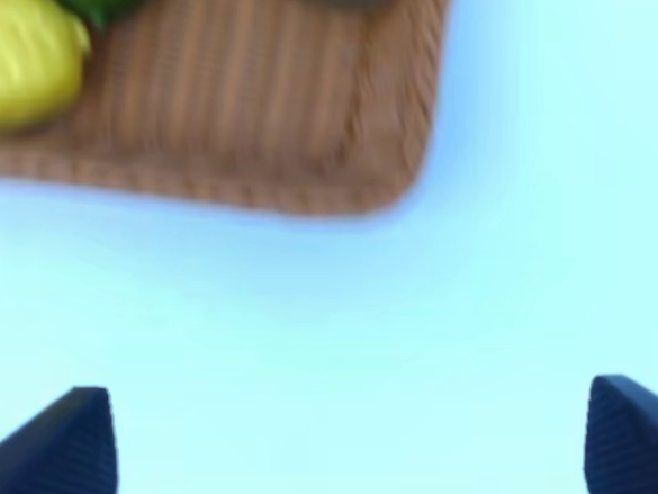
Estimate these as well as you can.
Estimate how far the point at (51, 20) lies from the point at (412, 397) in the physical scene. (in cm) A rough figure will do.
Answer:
Straight line: 27 cm.
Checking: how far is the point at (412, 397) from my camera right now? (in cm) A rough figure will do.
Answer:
Maybe 39 cm.
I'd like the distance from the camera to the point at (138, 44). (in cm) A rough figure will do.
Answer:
It's roughly 39 cm from the lens.
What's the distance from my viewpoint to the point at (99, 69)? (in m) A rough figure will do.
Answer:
Roughly 0.38 m.
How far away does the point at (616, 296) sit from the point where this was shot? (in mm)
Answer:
I'd estimate 408 mm.
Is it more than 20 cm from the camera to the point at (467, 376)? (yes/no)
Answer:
yes
